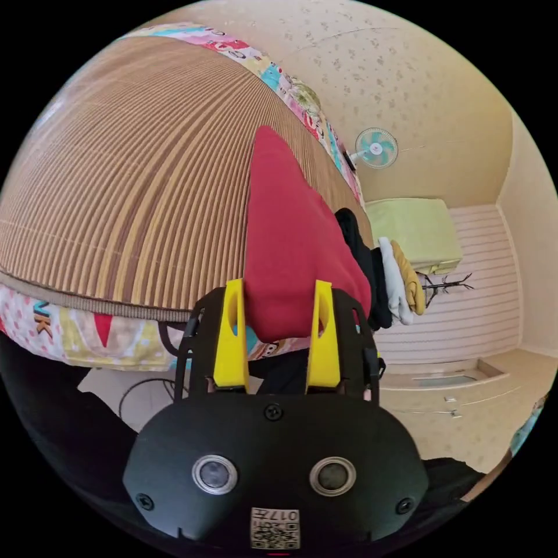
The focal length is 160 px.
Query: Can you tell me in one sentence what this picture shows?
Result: A fisheye view of a bedroom shows a black and yellow gripper at a piece of red fabric on a bed with a striped brown mat, with more clothes lying nearby.
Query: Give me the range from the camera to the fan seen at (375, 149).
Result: It's about 95.1 cm away.
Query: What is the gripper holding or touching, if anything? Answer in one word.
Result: Fabric
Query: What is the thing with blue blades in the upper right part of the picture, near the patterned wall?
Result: It is an electric fan.
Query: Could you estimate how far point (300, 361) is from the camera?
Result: The camera is 44.1 cm from point (300, 361).
